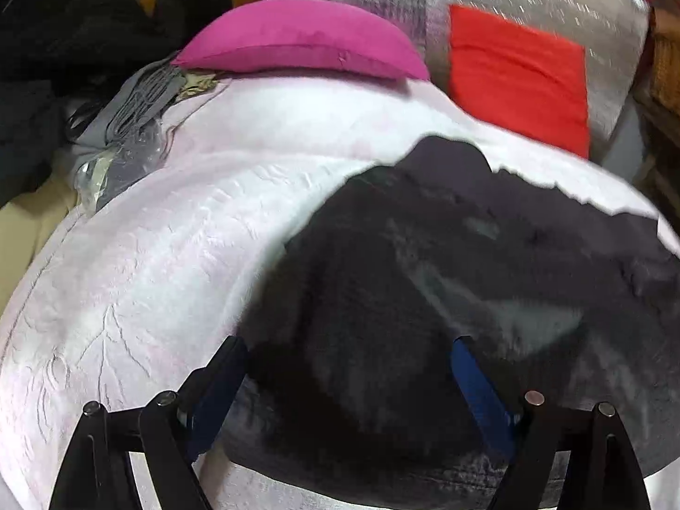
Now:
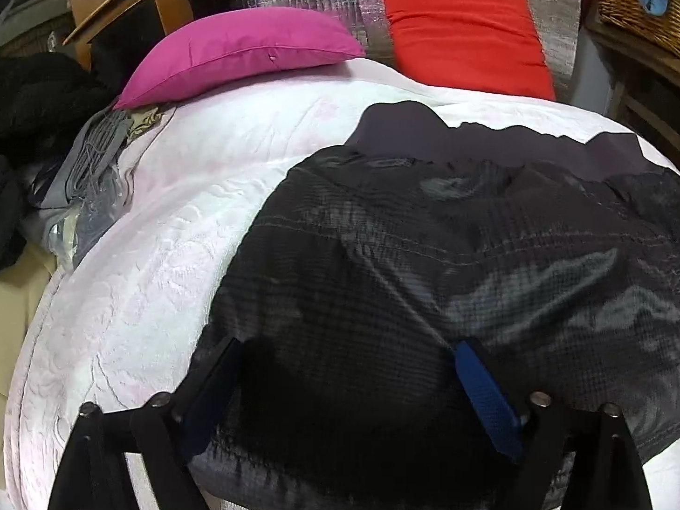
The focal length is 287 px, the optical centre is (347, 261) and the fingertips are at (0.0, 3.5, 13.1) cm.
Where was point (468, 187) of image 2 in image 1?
[501, 234]
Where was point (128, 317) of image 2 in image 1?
[154, 275]
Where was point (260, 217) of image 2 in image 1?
[318, 216]
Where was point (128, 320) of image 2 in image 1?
[153, 278]
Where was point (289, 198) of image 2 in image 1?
[349, 205]
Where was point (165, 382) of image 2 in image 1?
[190, 348]
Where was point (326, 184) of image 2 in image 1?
[387, 204]
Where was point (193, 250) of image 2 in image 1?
[232, 226]
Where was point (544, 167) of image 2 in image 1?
[566, 236]
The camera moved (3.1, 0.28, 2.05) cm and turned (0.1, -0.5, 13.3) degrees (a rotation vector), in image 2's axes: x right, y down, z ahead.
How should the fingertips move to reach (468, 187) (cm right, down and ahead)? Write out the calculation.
Match in image 1: (501, 234)
Lens distortion: too large to triangulate
Estimated depth: about 16.6 cm
Right of the camera: about 7.7 cm
Down from the camera: about -4.7 cm
Offset = (right, down, depth) - fingertips = (7.7, -4.7, 16.6) - (0.0, 3.5, 13.1) = (7.7, -8.2, 3.5) cm
Between the fingers? no
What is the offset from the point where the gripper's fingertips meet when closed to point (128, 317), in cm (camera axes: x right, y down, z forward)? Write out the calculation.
Match in image 1: (154, 275)
Lens distortion: too large to triangulate
Estimated depth: about 19.8 cm
Right of the camera: about -19.6 cm
Down from the camera: about 5.1 cm
Offset = (right, down, depth) - fingertips = (-19.6, 5.1, 19.8) - (0.0, 3.5, 13.1) = (-19.6, 1.6, 6.7) cm
Between the fingers? no
